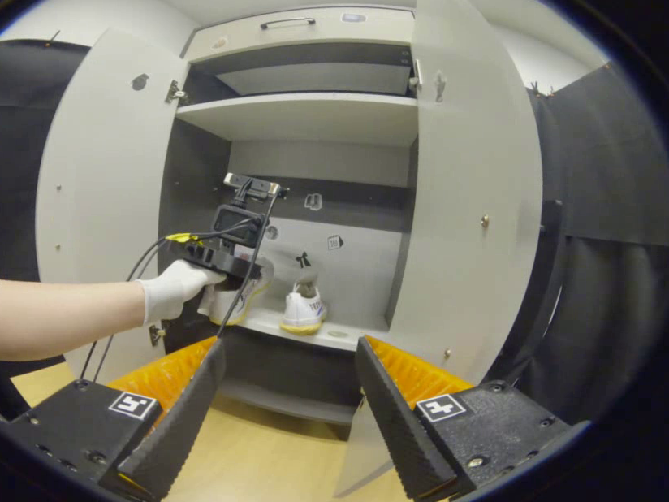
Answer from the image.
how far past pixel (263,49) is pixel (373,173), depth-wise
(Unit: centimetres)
26.6 cm.
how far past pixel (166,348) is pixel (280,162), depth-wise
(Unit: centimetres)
15.5 cm.
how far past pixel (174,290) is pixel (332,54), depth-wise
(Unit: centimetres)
12.5 cm.
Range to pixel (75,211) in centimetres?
23.4 cm.
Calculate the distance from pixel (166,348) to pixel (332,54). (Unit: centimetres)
83.8 cm.
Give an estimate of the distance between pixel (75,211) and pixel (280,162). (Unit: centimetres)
51.6 cm.
